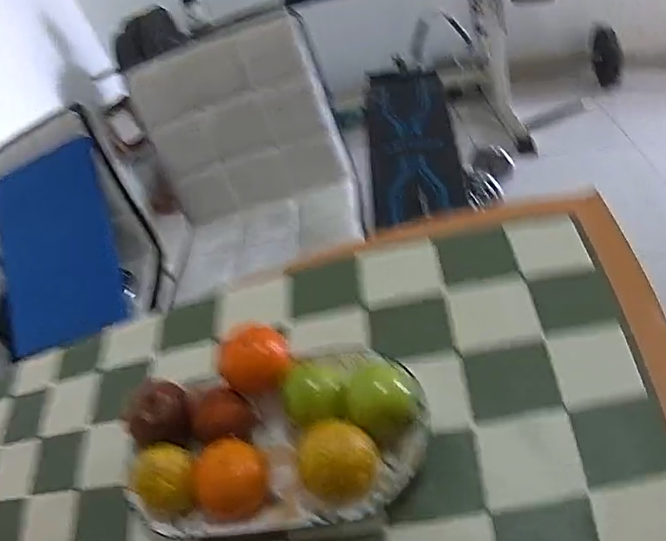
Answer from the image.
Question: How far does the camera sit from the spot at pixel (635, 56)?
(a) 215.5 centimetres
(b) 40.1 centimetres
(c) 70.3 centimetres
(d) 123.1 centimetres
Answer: a

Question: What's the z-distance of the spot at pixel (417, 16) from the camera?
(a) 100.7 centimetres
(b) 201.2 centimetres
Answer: b

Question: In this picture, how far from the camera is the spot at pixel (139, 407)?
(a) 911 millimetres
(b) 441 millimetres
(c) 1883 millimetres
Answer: b

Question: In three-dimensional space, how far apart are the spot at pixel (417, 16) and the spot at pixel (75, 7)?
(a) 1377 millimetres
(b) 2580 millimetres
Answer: a

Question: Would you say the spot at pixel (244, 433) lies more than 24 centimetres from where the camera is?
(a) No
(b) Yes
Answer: b

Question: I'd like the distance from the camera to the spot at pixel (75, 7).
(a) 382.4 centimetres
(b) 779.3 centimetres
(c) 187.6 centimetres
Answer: c

